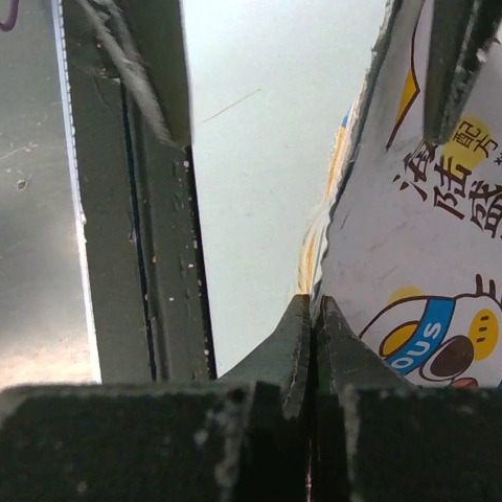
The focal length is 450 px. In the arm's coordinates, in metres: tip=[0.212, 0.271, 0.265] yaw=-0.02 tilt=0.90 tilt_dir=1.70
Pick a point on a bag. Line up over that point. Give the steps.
Bag: pixel (440, 241)
Where the gripper would land: (367, 271)
Error right in the picture ≈ 0.045 m
Error up in the picture ≈ 0.022 m
Picture right, in the arm's axes = (cos(yaw), sin(yaw)) = (cos(-0.02), sin(-0.02)) = (1.000, -0.020)
Picture up, in the arm's axes = (-sin(yaw), cos(yaw)) = (0.020, 1.000)
Move = error right · picture right + error up · picture up = 0.045 · (1.000, -0.020) + 0.022 · (0.020, 1.000) = (0.045, 0.021) m
New position = tip + move = (0.212, 0.271) + (0.045, 0.021) = (0.257, 0.292) m
Distance to move = √(0.045² + 0.021²) = 0.050 m
Lined up before the move (within 0.02 m)? 0.050 ≥ 0.02, so no
